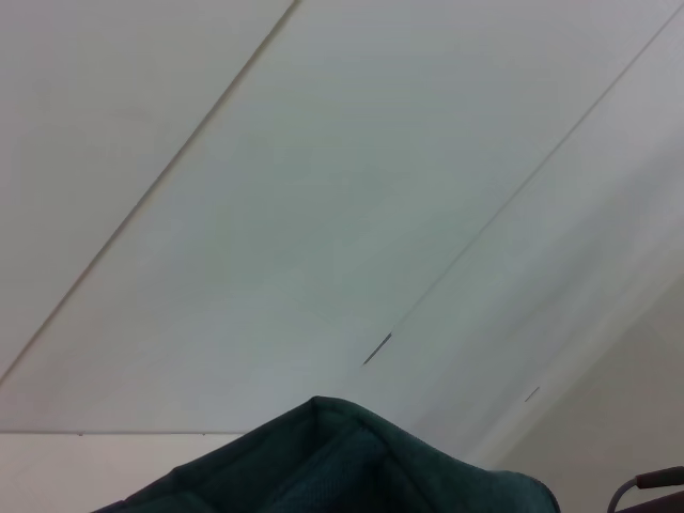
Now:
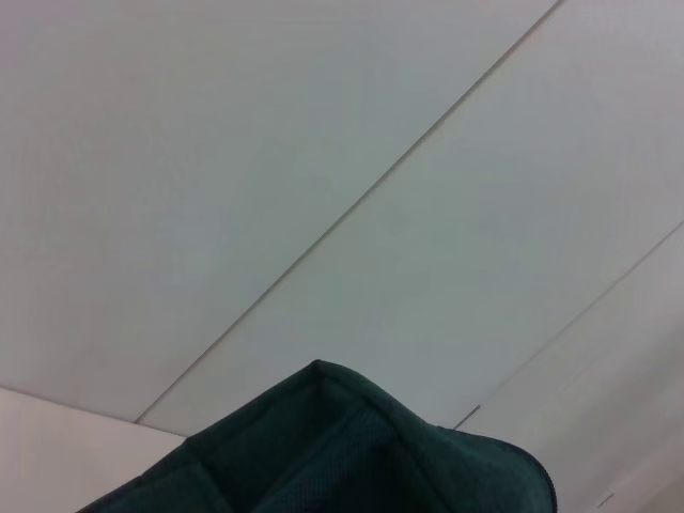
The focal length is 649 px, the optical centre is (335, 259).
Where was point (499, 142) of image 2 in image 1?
[367, 40]
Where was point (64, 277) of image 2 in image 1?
out of view
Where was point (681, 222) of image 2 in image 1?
[586, 114]
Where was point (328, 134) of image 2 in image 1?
[129, 46]
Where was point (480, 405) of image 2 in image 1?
[391, 333]
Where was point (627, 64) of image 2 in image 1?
out of view
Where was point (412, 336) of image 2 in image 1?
[300, 277]
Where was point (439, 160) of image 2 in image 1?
[294, 69]
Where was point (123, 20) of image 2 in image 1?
out of view
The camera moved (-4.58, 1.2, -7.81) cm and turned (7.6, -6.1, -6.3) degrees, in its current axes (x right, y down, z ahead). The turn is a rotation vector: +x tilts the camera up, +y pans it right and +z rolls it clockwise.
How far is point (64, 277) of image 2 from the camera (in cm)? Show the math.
Match in image 1: out of view, so can't triangulate
Depth: about 36.0 cm
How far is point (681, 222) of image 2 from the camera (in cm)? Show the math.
Match in image 1: (586, 114)
Lens distortion: small
With the camera's turn undone = (586, 114) rotated by (-7.6, 6.1, 6.3) degrees = (674, 230)
Disparity in y = 230 - 222 = 8 px, too small to triangulate
Depth: about 68.6 cm
